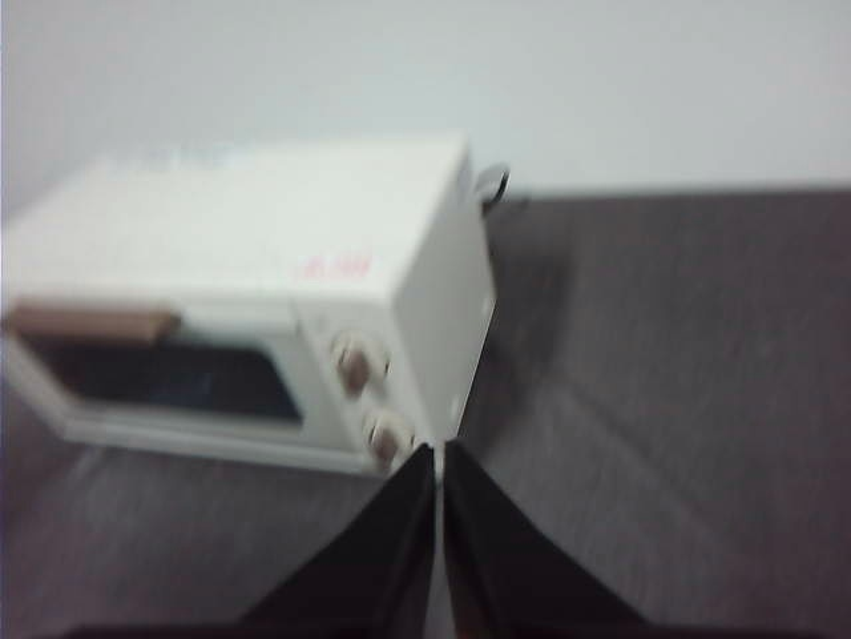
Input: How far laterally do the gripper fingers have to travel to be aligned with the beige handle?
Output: left by 25.8 centimeters
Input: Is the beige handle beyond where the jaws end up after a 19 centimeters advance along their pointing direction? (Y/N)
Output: Y
